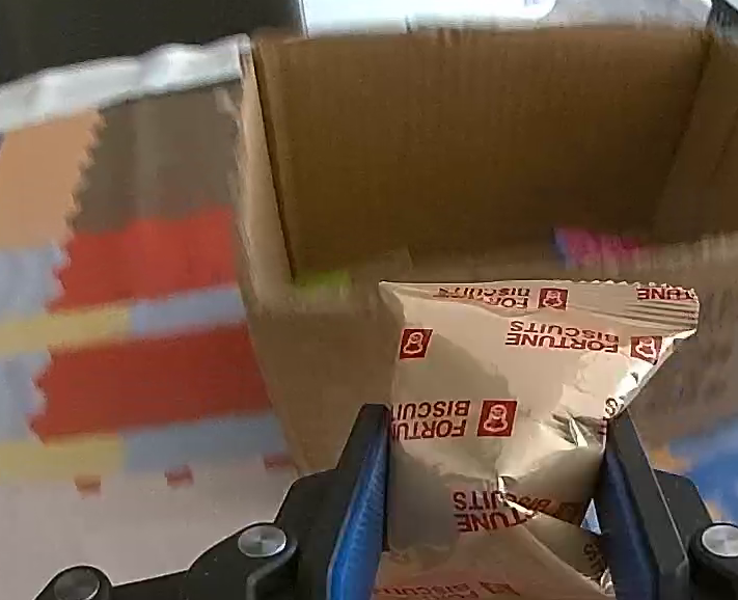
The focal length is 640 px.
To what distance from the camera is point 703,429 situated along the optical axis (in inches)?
11.15

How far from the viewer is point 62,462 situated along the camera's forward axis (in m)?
0.30

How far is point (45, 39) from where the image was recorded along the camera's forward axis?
2.024 feet

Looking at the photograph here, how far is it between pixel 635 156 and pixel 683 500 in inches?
10.88

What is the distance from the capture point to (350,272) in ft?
1.19

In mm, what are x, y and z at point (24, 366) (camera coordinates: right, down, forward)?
(-206, 41, 337)

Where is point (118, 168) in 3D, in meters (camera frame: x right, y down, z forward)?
(-0.193, -0.095, 0.452)

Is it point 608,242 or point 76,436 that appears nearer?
point 76,436

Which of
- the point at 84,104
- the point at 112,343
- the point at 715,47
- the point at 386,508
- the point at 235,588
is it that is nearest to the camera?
the point at 235,588

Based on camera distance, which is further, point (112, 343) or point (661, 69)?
point (112, 343)

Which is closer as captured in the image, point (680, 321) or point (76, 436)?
point (680, 321)

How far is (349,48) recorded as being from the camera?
257 millimetres

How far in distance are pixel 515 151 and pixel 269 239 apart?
14.1 cm

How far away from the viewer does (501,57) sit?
0.27 metres

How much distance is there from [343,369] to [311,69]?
5.63 inches

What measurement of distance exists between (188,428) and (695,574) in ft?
0.90

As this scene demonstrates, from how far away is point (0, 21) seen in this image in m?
0.60

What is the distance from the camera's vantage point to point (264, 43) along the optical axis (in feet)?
0.82

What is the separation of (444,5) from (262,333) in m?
1.36

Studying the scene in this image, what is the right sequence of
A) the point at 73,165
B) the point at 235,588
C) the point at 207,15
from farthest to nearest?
the point at 207,15 → the point at 73,165 → the point at 235,588

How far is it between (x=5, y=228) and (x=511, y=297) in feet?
1.39

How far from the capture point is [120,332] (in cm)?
35.1

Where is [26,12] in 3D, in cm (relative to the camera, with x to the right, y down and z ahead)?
(-40.8, -31.0, 60.1)
